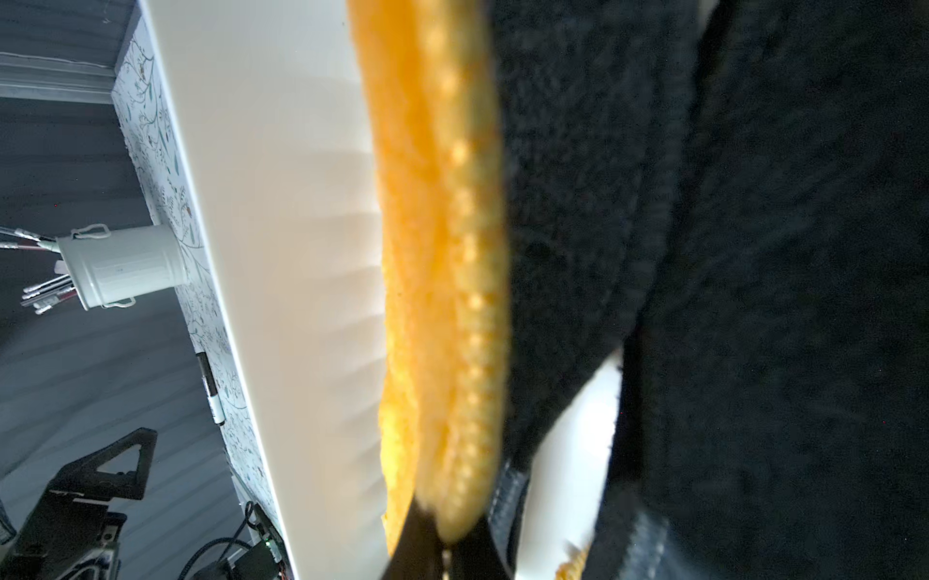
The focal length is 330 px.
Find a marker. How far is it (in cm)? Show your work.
Position in the image: (201, 355)
Edge pixels: (200, 352), (221, 425)
Size in pixels = √((221 - 200)² + (425 - 352)²) = 76 px
Actual size ≈ 14.2 cm
Distance from the camera = focal length × actual size / size in pixels = 330 × 14.2 / 76 = 61.7 cm
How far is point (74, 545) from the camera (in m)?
0.262
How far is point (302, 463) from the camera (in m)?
0.142
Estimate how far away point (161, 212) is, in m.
0.507
